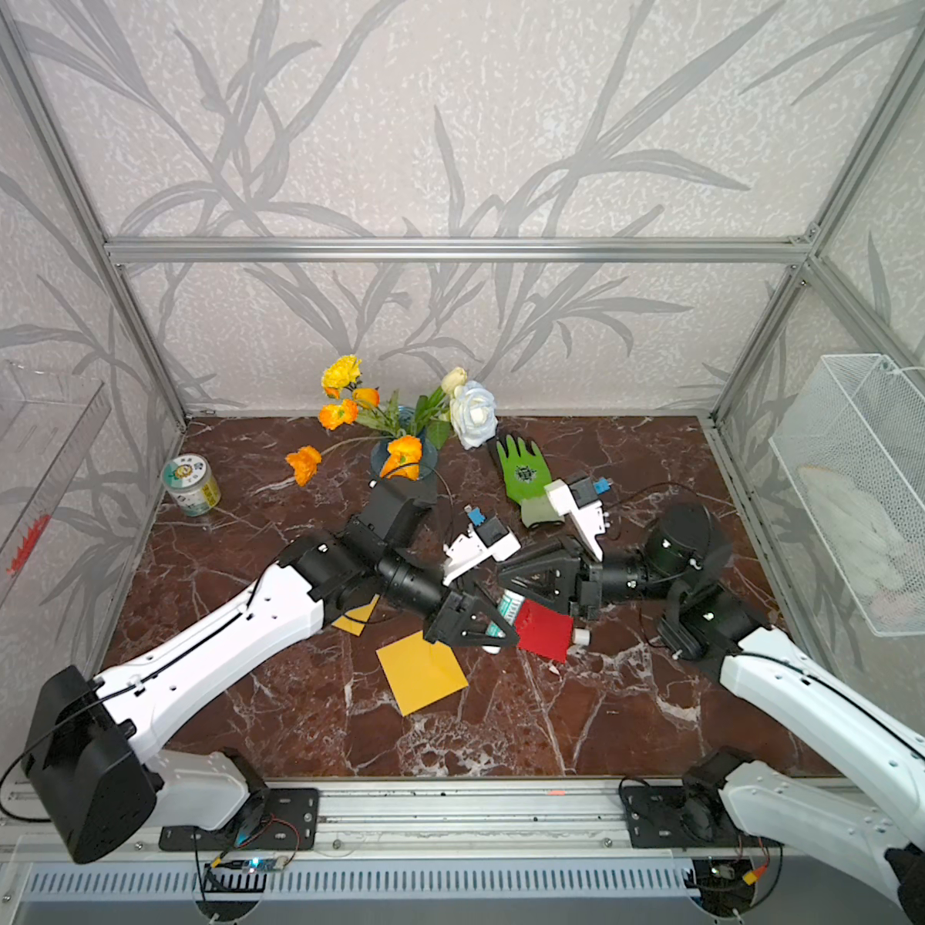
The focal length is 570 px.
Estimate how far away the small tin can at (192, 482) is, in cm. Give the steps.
Endpoints: (173, 456), (211, 509)
Actual size ≈ 11.9 cm
Size in the image = √((211 − 173)² + (509 − 456)²) = 65 px
Distance = focal length × actual size / size in the image = 570 × 11.9 / 65 = 104.4 cm
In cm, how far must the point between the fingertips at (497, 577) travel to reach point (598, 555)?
11.1
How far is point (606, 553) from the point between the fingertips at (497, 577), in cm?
11.9
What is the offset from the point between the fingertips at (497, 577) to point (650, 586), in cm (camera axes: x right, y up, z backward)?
15.9, -0.5, 2.6
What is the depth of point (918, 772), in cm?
42.8
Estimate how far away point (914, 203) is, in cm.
78.9
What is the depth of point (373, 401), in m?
0.85
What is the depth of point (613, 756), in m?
0.81
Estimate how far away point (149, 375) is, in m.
1.14
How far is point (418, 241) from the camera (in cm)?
96.4
